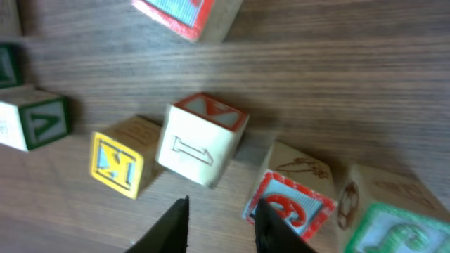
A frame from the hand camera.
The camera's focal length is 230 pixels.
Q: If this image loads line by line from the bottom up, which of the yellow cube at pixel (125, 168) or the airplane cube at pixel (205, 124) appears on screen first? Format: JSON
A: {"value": "the yellow cube"}
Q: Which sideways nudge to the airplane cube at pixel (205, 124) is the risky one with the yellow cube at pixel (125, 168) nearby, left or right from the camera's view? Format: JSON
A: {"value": "left"}
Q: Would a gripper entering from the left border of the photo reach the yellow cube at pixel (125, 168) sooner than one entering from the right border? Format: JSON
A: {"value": "yes"}
